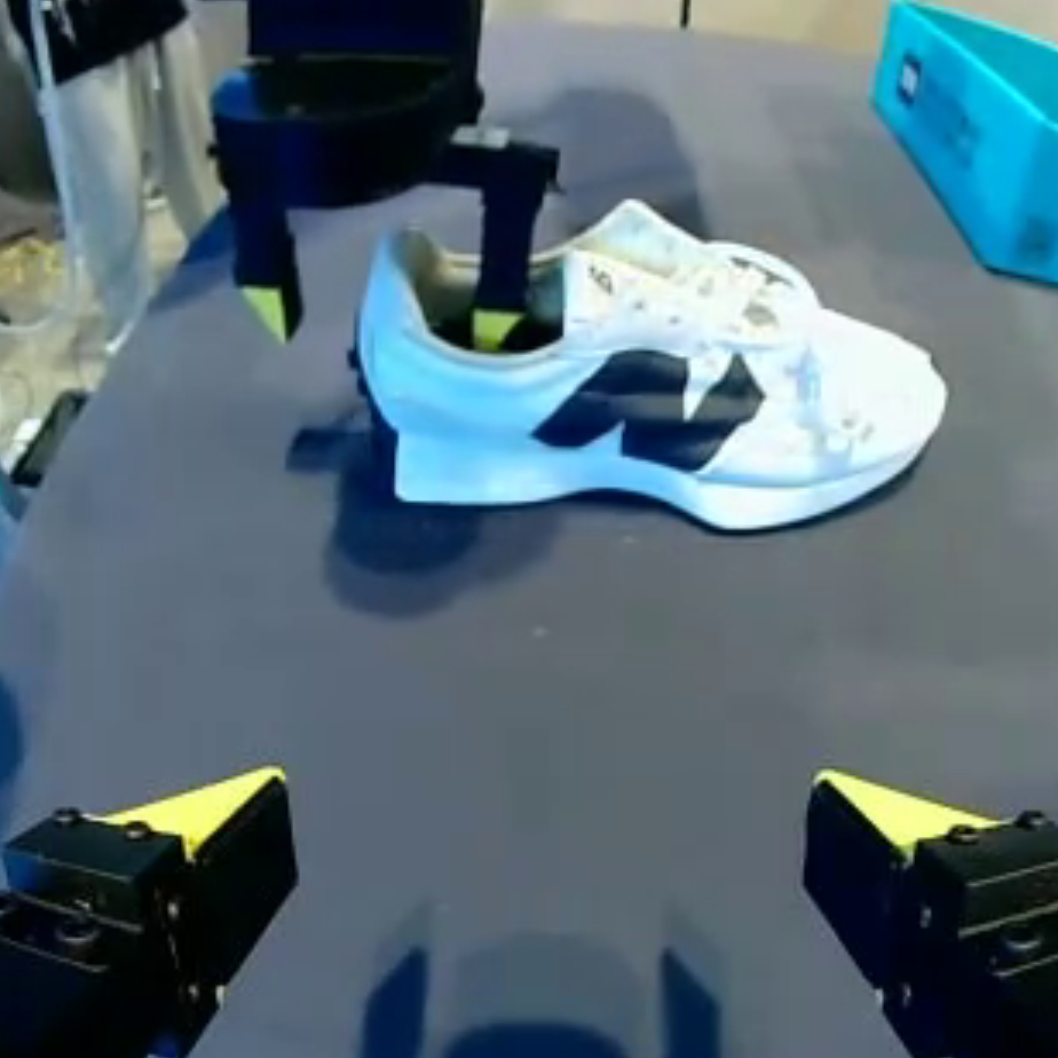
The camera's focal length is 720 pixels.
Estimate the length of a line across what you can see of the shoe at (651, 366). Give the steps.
True size ≈ 12.5 cm
Edge pixels: (640, 491), (665, 221)
Size in pixels = √((665 - 640)² + (491 - 221)²) = 271 px
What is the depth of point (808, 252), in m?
0.480
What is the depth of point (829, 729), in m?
0.279
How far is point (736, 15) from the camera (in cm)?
144.0
